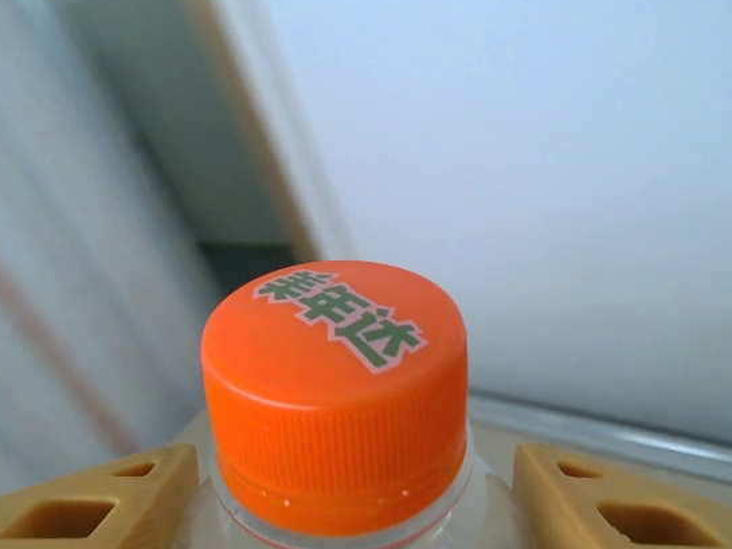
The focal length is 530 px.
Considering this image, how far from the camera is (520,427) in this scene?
644 mm

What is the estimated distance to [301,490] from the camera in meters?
0.063

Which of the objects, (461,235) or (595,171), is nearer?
(595,171)

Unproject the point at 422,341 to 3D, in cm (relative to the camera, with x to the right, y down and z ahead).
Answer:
(0.7, 0.9, 6.8)

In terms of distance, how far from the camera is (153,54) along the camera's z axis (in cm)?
83.6

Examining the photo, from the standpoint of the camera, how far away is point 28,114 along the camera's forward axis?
0.702 meters

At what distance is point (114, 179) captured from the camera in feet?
2.622

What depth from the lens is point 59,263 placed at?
0.748 m

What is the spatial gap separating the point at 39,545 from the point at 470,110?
0.545m

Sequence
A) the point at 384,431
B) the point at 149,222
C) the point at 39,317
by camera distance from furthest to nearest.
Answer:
the point at 149,222, the point at 39,317, the point at 384,431

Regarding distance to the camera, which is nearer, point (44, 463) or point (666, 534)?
point (666, 534)

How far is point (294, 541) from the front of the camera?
6.6 cm

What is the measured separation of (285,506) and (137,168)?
846 millimetres

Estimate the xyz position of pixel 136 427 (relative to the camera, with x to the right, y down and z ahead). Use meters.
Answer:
(-0.378, 0.252, 0.855)

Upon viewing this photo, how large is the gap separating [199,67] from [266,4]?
0.234 meters

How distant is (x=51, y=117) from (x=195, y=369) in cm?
46.4

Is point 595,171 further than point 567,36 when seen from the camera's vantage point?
Yes

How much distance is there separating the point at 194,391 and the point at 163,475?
3.020 ft

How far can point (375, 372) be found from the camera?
0.063 meters

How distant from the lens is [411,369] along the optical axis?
0.206ft

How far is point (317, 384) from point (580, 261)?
0.567 meters

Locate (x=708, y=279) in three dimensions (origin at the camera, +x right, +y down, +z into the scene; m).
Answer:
(0.326, 0.005, 0.509)

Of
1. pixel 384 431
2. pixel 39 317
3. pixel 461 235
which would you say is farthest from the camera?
pixel 39 317
